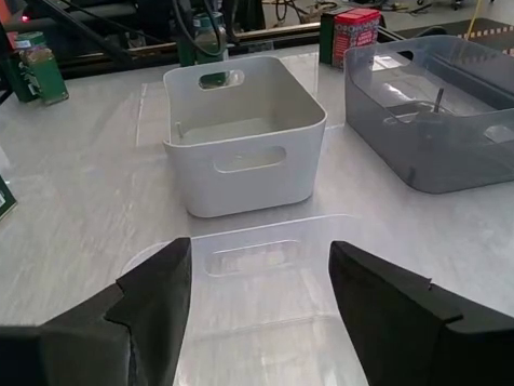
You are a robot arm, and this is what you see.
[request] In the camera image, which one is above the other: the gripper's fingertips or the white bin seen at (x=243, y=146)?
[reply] the white bin seen at (x=243, y=146)
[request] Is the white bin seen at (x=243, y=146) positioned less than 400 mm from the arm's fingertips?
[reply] yes
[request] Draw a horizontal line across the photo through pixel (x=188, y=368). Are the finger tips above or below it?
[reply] above
